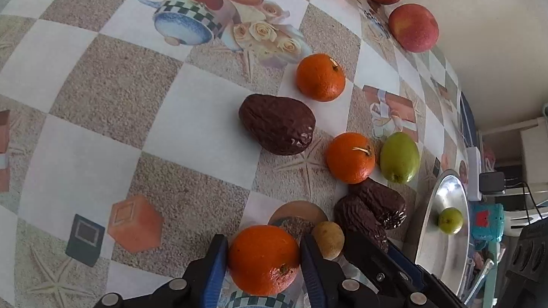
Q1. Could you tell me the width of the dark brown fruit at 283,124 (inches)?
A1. Somewhere near 1.6 inches.

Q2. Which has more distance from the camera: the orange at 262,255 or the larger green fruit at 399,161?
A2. That's the larger green fruit.

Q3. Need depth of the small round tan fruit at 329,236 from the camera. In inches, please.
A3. I'd estimate 5.2 inches.

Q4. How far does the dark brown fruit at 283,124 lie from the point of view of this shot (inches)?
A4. 4.6 inches.

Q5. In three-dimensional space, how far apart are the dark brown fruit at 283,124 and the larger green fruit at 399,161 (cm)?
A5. Estimated: 11.0 centimetres.

